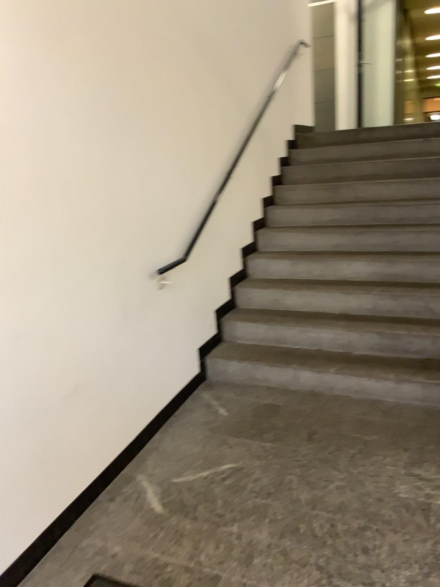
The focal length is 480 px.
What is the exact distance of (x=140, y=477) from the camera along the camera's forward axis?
226 cm

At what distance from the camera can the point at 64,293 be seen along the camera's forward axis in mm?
1930

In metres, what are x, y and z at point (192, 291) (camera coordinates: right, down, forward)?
(-0.17, 0.03, 3.04)

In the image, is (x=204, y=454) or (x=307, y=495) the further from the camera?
(x=204, y=454)

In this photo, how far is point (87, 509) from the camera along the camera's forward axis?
81.4 inches

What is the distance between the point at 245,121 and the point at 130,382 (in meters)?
2.33

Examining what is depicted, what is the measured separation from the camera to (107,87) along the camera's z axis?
7.02 ft

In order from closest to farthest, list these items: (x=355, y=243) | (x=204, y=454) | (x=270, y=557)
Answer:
(x=270, y=557)
(x=204, y=454)
(x=355, y=243)

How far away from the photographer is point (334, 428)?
2.56 m

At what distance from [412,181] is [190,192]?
7.57 feet

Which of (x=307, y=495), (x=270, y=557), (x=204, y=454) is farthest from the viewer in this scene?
(x=204, y=454)

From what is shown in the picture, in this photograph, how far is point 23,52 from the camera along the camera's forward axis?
5.53 feet

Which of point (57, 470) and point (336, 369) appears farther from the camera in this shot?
point (336, 369)

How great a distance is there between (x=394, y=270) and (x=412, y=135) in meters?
2.06

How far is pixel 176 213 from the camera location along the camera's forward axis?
2.80 metres

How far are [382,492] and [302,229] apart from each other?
2502mm

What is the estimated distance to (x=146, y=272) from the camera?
2.52 m

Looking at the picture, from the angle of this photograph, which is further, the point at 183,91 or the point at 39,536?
the point at 183,91

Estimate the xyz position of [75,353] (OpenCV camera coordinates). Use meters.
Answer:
(-0.59, 0.27, 2.01)

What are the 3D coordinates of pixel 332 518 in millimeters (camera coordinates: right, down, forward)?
(452, 921, 1932)

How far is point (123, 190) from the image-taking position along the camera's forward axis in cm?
229

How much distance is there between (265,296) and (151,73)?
1.74 metres

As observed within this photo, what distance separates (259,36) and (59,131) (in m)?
2.75
